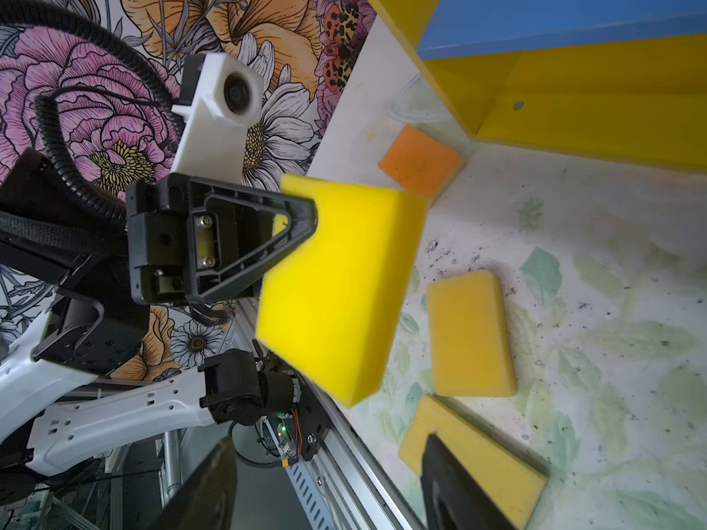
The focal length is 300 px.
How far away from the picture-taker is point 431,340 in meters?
0.328

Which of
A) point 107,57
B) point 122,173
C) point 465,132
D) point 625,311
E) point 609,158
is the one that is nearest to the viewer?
point 625,311

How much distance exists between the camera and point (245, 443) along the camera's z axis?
53.1 centimetres

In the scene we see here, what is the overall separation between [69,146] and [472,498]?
25.61 inches

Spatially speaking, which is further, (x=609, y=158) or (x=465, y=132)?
(x=465, y=132)

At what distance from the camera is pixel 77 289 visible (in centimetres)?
20.7

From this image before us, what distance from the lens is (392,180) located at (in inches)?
18.42

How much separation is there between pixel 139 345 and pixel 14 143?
422 mm

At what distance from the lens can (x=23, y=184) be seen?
6.34 inches

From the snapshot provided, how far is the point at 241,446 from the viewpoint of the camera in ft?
1.763

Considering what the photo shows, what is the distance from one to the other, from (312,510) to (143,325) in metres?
0.334

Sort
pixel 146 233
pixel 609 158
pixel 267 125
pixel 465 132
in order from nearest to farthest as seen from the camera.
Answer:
pixel 146 233
pixel 609 158
pixel 465 132
pixel 267 125

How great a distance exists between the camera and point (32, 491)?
11.50 inches

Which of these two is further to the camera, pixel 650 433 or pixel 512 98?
pixel 512 98

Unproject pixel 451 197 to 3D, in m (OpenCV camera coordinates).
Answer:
(0.121, -0.076, 0.389)

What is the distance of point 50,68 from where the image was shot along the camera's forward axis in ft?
1.350

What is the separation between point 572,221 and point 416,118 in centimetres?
26.5

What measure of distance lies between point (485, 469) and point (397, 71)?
54.4 cm

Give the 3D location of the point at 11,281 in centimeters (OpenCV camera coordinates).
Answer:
(-57.2, 2.4, 45.2)

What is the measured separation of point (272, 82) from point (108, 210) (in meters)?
0.507

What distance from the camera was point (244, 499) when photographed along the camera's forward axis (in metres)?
0.494

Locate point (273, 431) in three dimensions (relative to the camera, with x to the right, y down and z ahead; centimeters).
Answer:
(-13.8, 26.8, 49.0)

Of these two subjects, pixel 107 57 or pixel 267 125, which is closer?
pixel 107 57
